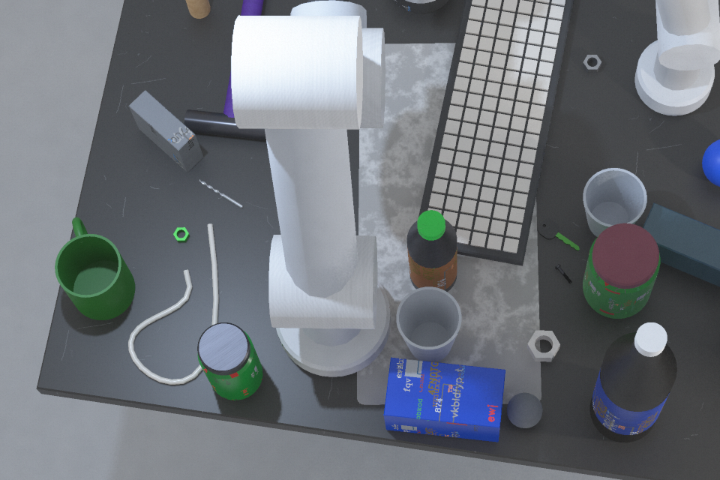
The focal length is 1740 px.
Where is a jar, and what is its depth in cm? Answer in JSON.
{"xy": [621, 271], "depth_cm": 188.7}
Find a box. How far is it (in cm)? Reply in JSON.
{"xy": [166, 130], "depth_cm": 202.6}
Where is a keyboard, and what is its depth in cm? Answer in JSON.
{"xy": [496, 124], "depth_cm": 206.4}
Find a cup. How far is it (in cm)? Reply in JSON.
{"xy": [613, 199], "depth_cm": 203.4}
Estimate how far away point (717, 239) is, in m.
1.967
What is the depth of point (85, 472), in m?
2.935
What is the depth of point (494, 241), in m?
2.017
